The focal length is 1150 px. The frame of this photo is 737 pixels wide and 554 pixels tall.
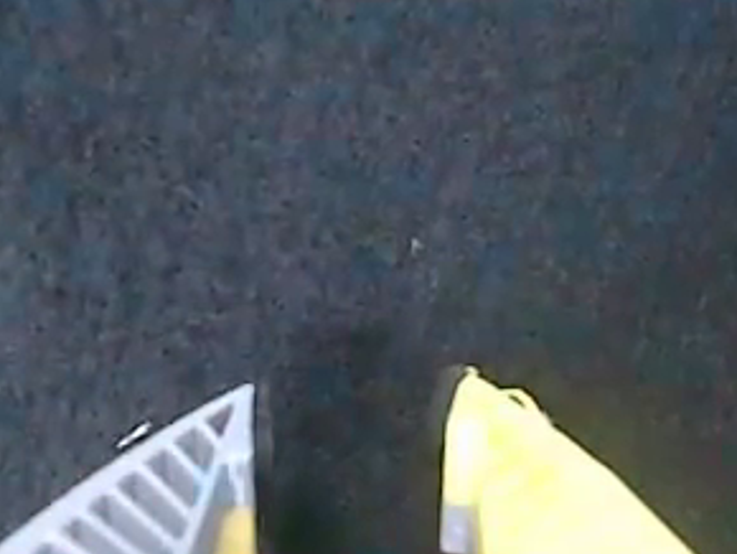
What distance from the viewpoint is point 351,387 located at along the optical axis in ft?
0.47

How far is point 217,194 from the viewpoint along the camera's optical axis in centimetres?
14.0

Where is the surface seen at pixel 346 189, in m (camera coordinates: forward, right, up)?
(0.142, -0.003, 0.011)

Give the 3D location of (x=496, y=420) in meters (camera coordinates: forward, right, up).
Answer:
(0.124, 0.014, -0.015)

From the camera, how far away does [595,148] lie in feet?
0.48

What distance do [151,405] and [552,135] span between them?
0.197ft

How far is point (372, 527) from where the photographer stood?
0.473ft

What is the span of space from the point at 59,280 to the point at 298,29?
0.138 ft

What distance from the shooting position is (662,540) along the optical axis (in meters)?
0.10

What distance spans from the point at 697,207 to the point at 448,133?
0.03m

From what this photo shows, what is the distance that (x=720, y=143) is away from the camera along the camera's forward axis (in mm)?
150

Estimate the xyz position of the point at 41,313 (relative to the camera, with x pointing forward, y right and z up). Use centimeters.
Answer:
(13.7, -3.9, -0.4)

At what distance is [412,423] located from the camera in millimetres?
145

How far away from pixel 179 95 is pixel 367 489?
0.05 meters

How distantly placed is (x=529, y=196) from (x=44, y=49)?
6.2cm

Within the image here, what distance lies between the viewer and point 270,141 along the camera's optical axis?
0.14 metres

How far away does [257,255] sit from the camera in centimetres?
14.1
